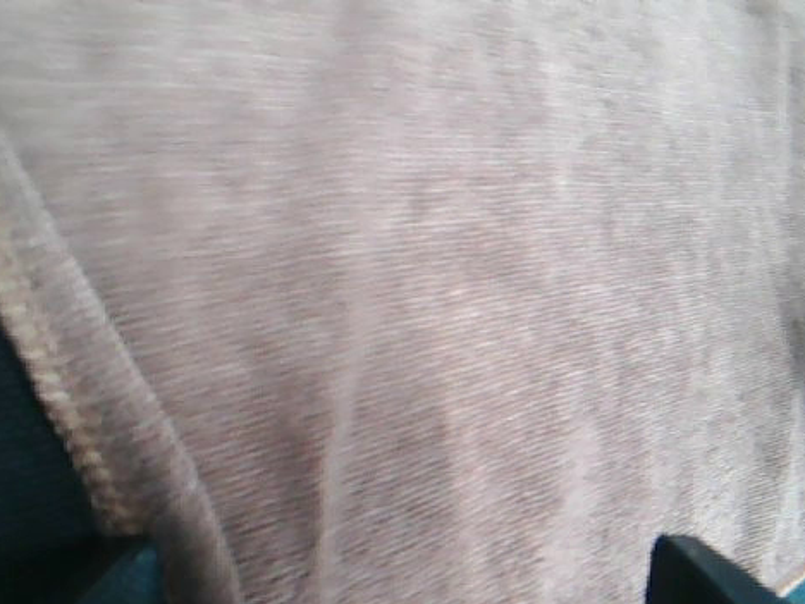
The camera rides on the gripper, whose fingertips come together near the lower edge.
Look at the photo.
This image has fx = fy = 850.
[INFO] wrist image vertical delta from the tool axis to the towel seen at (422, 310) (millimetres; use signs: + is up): 25
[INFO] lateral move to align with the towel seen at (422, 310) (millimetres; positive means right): 5
